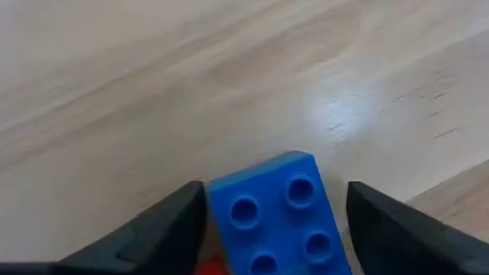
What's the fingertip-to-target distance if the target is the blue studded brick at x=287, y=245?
24 millimeters
